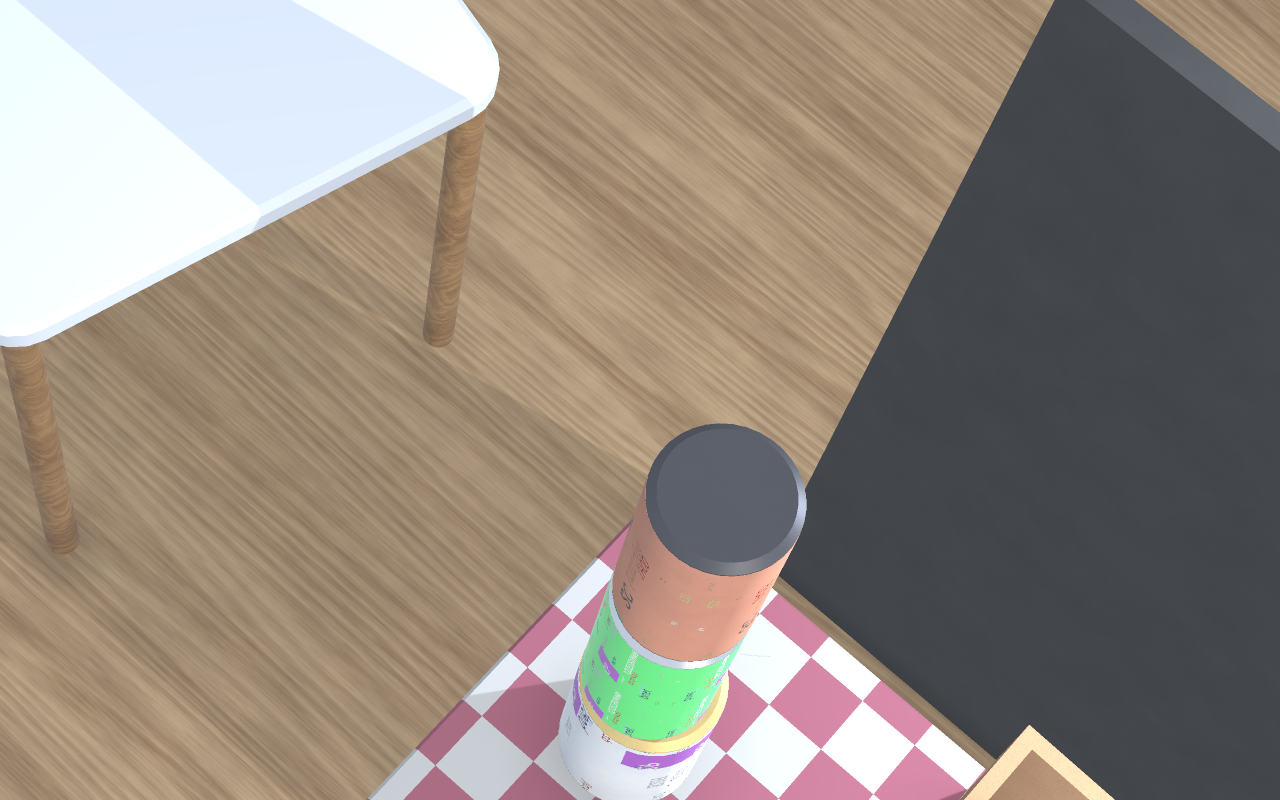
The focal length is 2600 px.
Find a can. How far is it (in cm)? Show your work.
Position in the image: (707, 541)
Edges: (636, 507), (776, 577)
Span in the image = √((776 - 636)² + (577 - 507)²) = 157 px
Physical span ≈ 6.4 cm
Depth = focal length × physical span / span in the image = 2600 × 6.4 / 157 = 106.0 cm
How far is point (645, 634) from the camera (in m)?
1.13
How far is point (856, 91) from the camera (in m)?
2.51
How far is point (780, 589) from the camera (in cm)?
229.7
